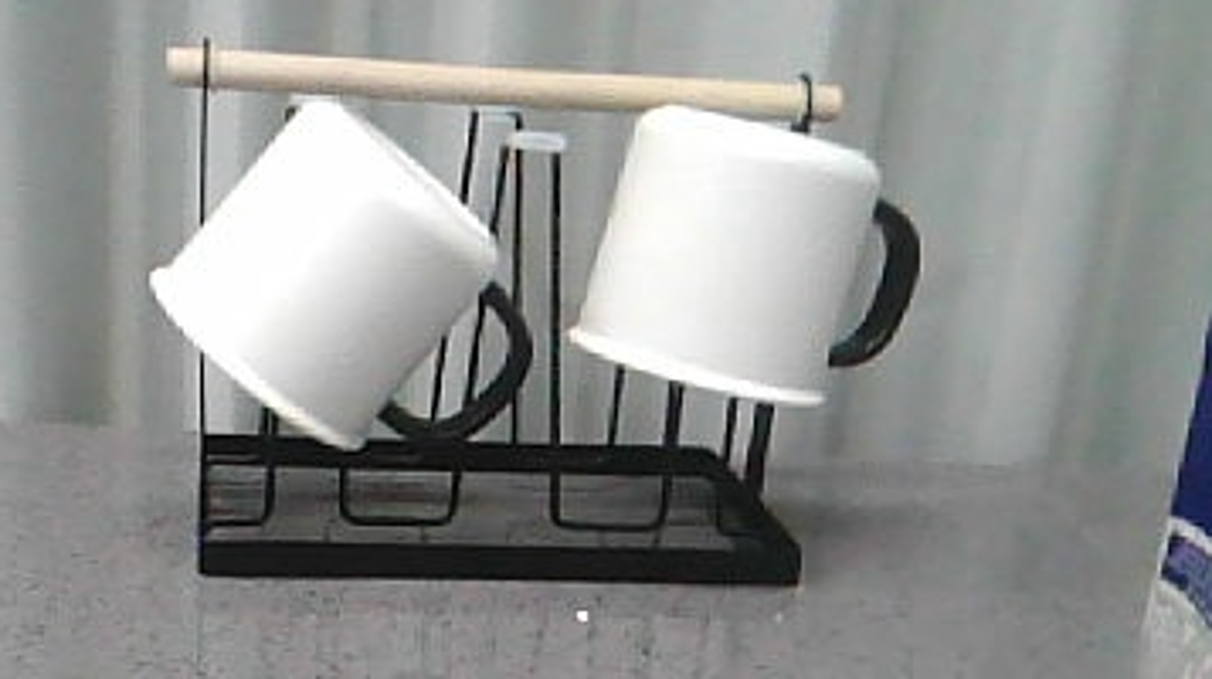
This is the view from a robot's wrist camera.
Input: Let's figure out how wide the cup near column 738, row 225 is. [millimeters]
Output: Approximately 87 millimeters
